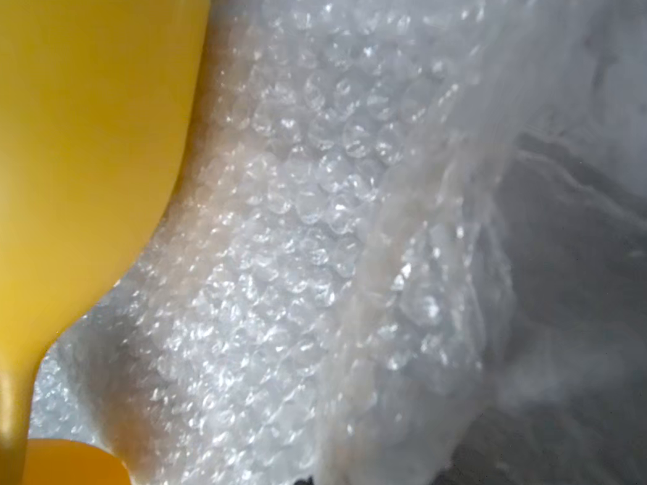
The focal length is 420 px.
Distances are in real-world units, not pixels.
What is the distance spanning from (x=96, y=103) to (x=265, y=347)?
0.214 ft

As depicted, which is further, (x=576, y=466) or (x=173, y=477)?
(x=173, y=477)

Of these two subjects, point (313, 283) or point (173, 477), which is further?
point (173, 477)

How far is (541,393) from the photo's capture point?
7.1cm

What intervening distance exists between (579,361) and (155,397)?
0.133 metres

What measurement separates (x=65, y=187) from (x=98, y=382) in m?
0.103

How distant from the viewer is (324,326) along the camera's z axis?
10.2 centimetres

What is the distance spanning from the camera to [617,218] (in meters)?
0.066

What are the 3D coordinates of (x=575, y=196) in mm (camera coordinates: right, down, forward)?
(45, -8, 70)

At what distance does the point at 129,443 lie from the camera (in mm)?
158

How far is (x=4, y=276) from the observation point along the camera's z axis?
4.09 inches

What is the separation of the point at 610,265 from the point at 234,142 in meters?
0.097

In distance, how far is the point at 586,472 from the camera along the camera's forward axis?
0.067 metres

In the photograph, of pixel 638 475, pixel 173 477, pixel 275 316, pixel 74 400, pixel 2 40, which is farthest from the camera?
pixel 74 400

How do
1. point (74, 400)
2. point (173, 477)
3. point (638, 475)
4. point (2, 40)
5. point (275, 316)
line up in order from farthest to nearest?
1. point (74, 400)
2. point (173, 477)
3. point (275, 316)
4. point (2, 40)
5. point (638, 475)

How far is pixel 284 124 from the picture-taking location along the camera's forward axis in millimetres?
110

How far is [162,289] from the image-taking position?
0.146 m

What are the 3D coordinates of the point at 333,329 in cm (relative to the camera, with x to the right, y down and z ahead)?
(0.3, 2.0, 9.9)

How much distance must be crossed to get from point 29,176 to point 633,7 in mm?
118

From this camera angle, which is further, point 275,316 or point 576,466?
point 275,316

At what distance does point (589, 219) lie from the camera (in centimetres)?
6.9

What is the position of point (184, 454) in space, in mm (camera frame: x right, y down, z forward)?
(-44, 65, 138)

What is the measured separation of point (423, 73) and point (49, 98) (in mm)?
75
